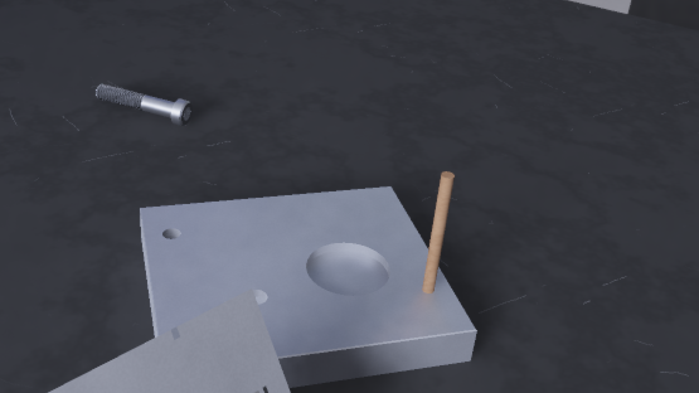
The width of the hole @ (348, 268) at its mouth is 1.5 inches.
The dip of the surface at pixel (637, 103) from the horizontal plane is 0 deg.
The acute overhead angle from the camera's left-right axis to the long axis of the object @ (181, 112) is 20 deg.
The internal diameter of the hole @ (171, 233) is 0.3 inches.
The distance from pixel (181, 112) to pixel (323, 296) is 7.3 inches.
